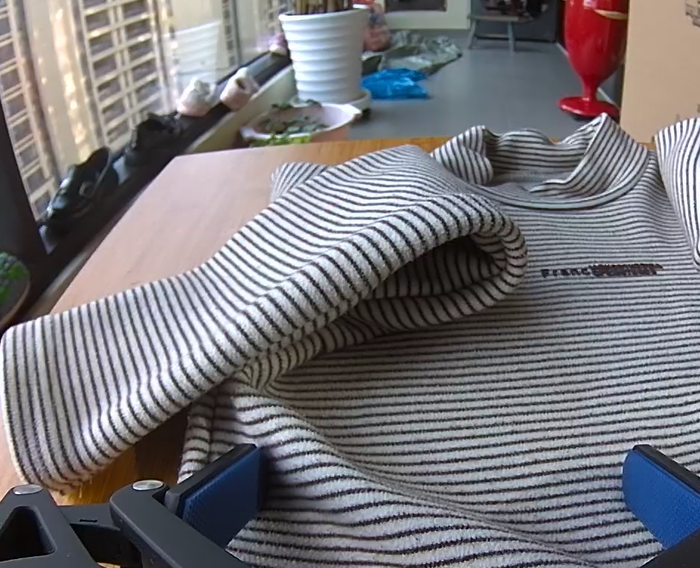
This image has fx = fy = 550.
The distance from the potted plant seen at x=328, y=54 to the surface at x=303, y=224 is 72.5 in.
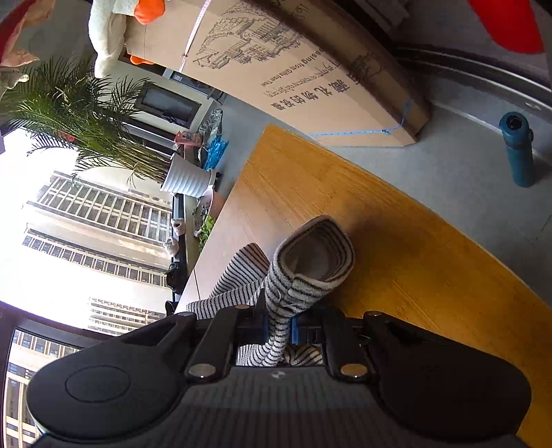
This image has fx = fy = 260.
The distance from the surface at x=475, y=101 to the table seen at x=397, y=248 is 29.6 in.
